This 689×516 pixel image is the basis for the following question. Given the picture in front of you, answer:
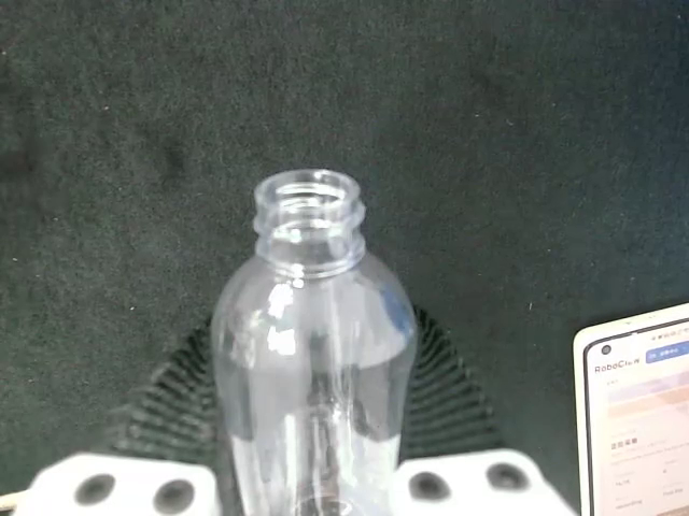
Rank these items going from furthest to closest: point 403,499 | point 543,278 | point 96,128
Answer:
point 543,278 → point 96,128 → point 403,499

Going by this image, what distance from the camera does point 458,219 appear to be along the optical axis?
0.747 ft

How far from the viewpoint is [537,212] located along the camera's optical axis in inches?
9.19

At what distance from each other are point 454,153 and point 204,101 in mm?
110

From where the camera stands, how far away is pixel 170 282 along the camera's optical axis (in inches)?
8.39

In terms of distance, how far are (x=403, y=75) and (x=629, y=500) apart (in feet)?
0.889

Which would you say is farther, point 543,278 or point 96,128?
point 543,278

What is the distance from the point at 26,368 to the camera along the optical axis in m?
0.214

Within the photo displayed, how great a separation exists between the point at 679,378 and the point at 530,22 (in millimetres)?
205

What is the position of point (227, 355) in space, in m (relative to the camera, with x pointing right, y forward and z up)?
(-0.025, 0.111, -0.023)

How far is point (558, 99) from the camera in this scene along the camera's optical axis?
0.221m

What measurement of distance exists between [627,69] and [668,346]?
0.146 m

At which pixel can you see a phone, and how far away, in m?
(634, 409), 0.268 m

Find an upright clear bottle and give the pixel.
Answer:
(313, 313)

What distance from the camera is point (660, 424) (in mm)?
273

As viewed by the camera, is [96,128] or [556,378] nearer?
[96,128]

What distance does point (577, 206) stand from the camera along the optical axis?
23.6cm

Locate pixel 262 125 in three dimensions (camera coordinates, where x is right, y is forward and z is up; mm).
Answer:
(-31, 203, 53)

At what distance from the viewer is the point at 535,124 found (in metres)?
0.222
